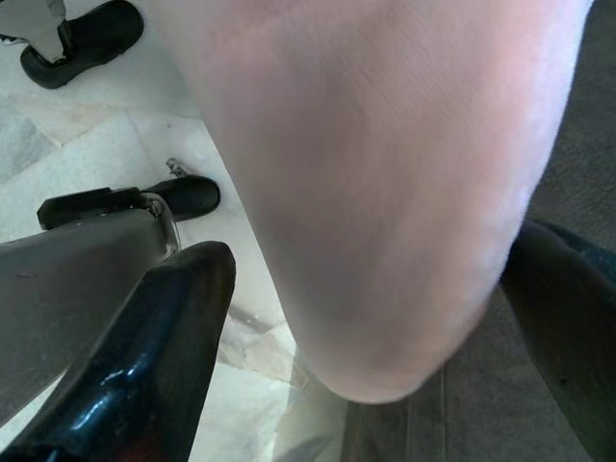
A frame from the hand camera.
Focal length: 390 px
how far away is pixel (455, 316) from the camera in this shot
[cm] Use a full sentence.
The distance between the lens and pixel (455, 316) is 8.4 centimeters.

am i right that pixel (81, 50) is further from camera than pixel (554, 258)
Yes.

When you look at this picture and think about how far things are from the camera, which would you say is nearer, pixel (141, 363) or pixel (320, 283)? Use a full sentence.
Measured from the camera, the closer of pixel (141, 363) and pixel (320, 283) is pixel (141, 363).

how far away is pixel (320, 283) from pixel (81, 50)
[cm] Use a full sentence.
The 3D distance between pixel (81, 50) and pixel (320, 283) comes to 64.4 centimeters.

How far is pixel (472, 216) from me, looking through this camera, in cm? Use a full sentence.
The distance between the camera and pixel (472, 216) comes out to 7.2 centimeters.

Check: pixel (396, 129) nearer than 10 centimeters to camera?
Yes.

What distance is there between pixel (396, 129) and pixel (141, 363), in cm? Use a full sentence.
In the real scene, pixel (396, 129) and pixel (141, 363) are separated by 5.6 centimeters, point to point.

